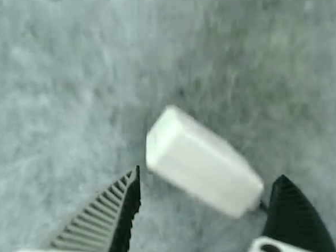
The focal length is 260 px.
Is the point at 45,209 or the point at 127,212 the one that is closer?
the point at 127,212

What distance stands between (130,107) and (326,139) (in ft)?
0.290

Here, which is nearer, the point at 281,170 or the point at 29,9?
the point at 29,9

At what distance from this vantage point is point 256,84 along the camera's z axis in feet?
0.355

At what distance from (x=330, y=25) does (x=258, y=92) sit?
37 millimetres

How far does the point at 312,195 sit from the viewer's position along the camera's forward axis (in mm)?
126

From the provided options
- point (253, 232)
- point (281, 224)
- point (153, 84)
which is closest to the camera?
point (281, 224)

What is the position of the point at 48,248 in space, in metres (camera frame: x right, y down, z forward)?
(-0.035, 0.035, 0.074)

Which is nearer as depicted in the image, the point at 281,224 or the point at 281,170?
the point at 281,224

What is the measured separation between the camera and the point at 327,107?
0.114 meters

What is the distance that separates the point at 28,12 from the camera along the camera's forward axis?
0.093 metres

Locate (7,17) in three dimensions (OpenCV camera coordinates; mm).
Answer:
(-59, -39, 93)

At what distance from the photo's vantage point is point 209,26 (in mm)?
100

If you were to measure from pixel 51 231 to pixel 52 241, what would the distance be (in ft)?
0.153

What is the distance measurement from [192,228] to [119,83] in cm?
7.7

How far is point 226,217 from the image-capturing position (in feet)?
0.411

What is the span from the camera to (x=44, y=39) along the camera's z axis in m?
0.096

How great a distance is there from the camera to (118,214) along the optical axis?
0.088 metres

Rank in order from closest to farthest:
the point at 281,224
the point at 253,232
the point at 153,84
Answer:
the point at 281,224 < the point at 153,84 < the point at 253,232

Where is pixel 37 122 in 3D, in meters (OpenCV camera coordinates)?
(-0.053, -0.002, 0.104)

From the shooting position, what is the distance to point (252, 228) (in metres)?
0.128

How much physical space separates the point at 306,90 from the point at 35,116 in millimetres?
112

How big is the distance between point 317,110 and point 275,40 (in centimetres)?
3.6
